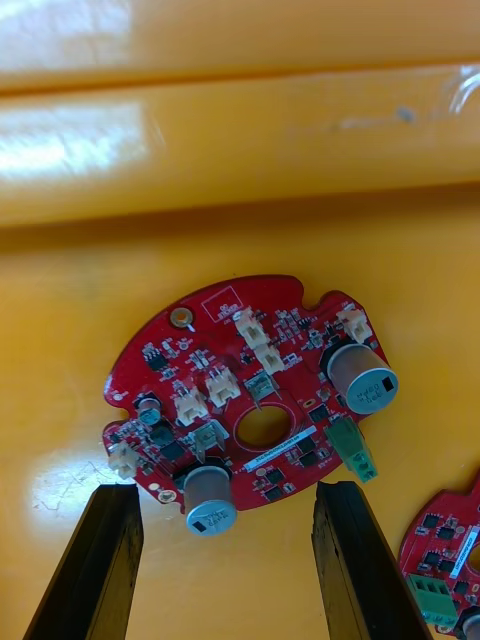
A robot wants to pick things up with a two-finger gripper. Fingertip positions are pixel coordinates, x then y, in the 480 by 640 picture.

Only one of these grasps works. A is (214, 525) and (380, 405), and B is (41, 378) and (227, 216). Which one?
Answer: A

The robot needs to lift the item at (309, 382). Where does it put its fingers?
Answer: [[143, 515], [377, 431]]

